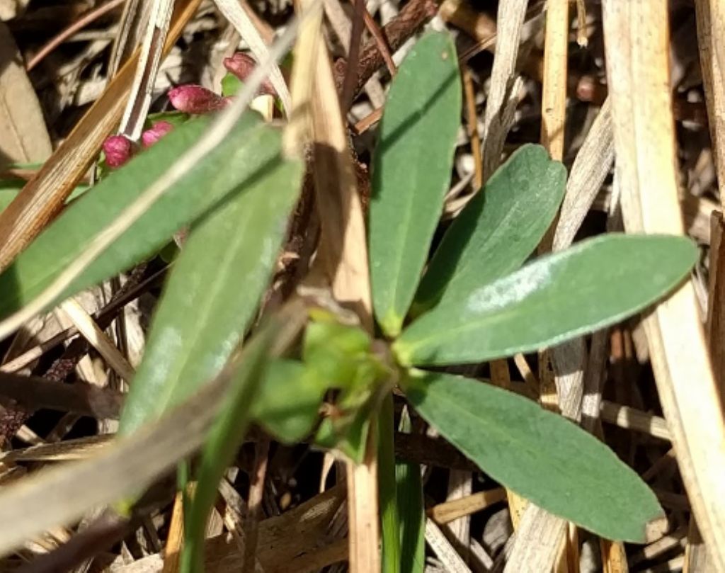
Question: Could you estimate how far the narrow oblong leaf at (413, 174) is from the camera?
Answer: Looks like 9.6 cm.

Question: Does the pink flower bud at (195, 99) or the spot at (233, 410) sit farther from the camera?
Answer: I think the pink flower bud at (195, 99).

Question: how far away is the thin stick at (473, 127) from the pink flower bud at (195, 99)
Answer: They're about 2.5 cm apart.

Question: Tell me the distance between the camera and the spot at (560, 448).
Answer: That's 9.5 cm.

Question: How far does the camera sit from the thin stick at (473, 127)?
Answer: I'd estimate 12.8 cm.

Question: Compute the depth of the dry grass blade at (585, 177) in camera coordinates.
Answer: Approximately 11.1 cm.

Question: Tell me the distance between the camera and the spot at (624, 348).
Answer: 12.5 cm from the camera.

